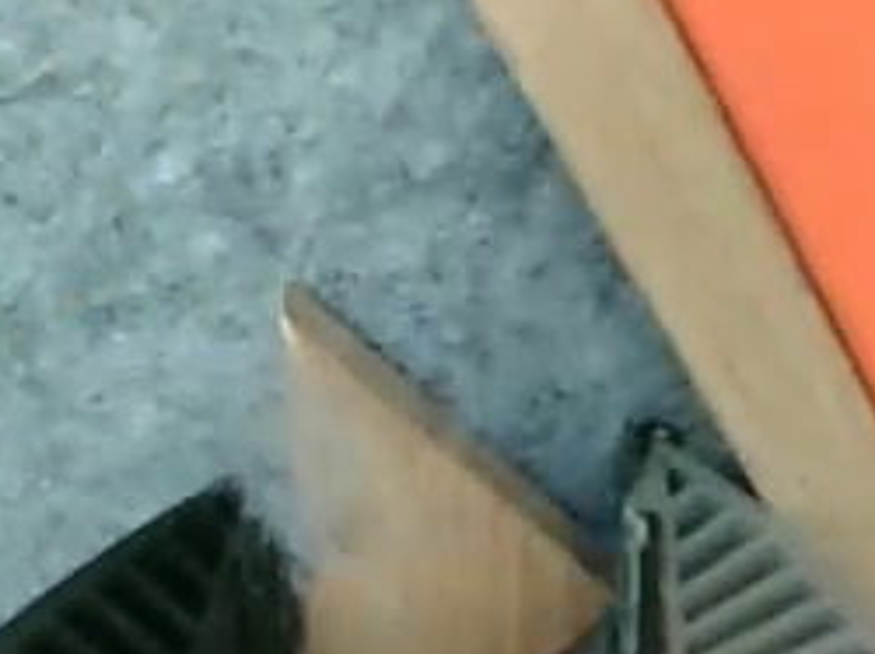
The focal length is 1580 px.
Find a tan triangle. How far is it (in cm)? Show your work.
Location: (414, 627)
Edges: (302, 558), (592, 550)
Size in the image = √((592 − 302)² + (558 − 550)²) = 290 px
Real size ≈ 2.2 cm
Depth = focal length × real size / size in the image = 1580 × 2.2 / 290 = 12.0 cm
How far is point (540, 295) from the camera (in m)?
0.11
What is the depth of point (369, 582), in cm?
11.8
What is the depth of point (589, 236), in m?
0.11
